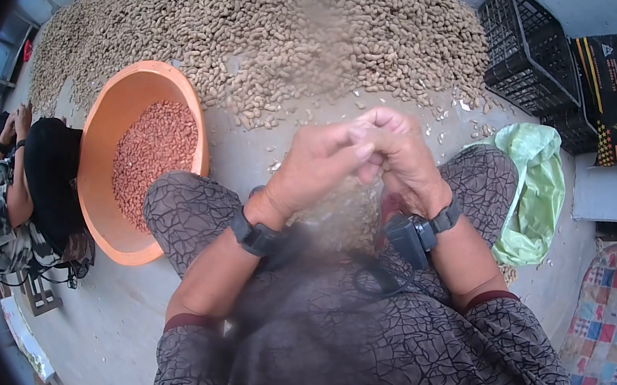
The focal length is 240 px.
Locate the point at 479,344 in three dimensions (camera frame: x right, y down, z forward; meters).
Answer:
(0.172, 0.165, 0.169)

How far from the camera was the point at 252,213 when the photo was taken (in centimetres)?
23.2

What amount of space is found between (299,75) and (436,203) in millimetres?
544

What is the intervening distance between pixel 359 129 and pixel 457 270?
21.7cm

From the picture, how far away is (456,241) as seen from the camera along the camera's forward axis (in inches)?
10.00

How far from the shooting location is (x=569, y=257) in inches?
22.96

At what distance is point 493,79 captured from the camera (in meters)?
0.577

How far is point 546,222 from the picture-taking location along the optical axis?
44.6 cm

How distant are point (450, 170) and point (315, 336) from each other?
297mm

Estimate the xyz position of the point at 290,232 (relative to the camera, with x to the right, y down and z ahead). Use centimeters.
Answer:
(-2.2, 4.8, 28.9)

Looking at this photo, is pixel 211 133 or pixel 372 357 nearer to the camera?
pixel 372 357

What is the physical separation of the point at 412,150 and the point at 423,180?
0.116 feet

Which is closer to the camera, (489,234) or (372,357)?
(372,357)

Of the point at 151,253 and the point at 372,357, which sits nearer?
the point at 372,357

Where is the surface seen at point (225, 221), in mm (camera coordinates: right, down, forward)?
(-106, 37, 294)

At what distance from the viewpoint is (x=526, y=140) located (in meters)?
0.411

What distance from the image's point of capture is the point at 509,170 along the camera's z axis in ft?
0.837

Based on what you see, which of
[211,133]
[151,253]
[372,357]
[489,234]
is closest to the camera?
[372,357]

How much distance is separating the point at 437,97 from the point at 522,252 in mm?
536

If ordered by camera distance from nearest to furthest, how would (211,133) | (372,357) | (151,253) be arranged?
(372,357) < (151,253) < (211,133)

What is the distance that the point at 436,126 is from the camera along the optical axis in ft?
2.117

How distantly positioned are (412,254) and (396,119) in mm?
216

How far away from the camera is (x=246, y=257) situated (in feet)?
0.787
